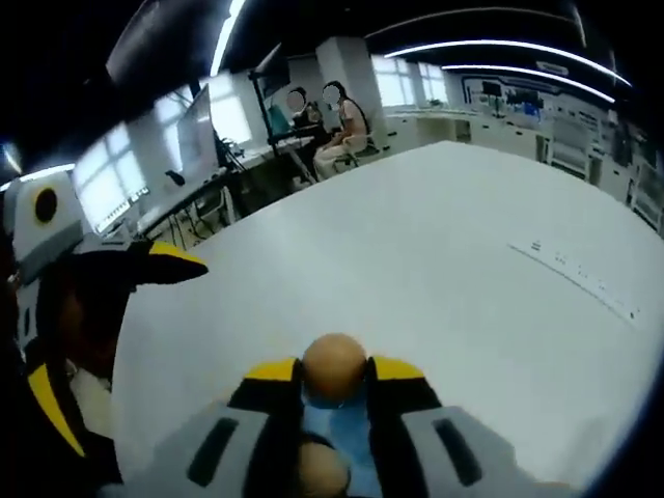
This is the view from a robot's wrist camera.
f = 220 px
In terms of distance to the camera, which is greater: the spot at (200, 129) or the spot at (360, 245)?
the spot at (200, 129)
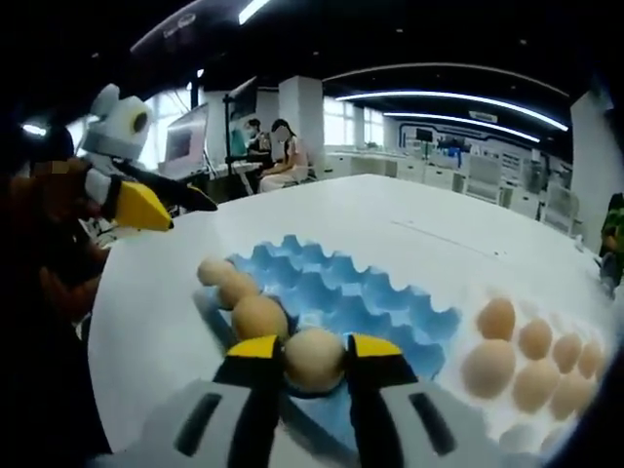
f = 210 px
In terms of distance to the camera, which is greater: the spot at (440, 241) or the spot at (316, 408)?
the spot at (440, 241)
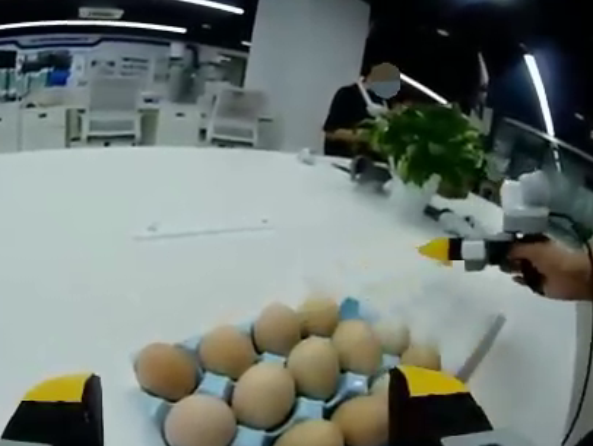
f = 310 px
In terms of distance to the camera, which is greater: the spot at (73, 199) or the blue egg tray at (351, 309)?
the spot at (73, 199)
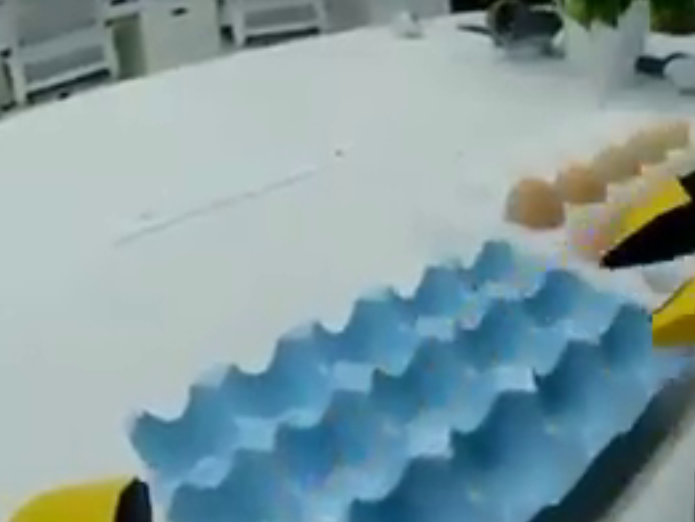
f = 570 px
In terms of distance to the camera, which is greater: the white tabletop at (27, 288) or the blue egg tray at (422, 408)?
the white tabletop
